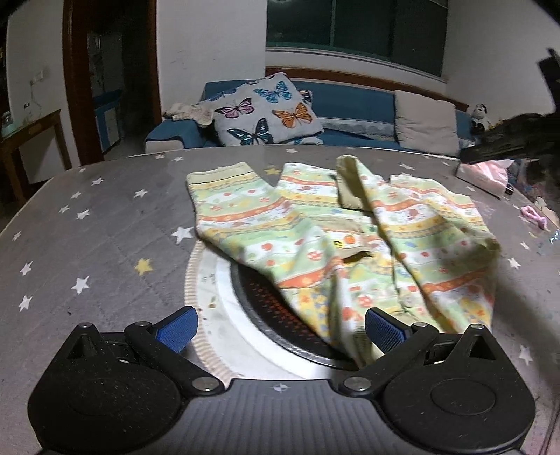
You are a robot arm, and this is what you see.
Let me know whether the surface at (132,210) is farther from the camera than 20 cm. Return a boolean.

True

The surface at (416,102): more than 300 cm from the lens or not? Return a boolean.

False

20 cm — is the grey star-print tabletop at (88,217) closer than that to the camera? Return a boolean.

False

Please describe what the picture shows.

A black gripper is at a crumpled, patterned cloth lying on a grey surface printed with stars, with a cushion, windows and wooden furniture in the background.

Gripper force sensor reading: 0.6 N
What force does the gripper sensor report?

The gripper force sensor reports 0.6 N.

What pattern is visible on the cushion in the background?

Blue butterflies

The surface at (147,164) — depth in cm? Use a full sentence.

The surface at (147,164) is at a depth of 43 cm.

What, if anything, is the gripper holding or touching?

A patterned cloth

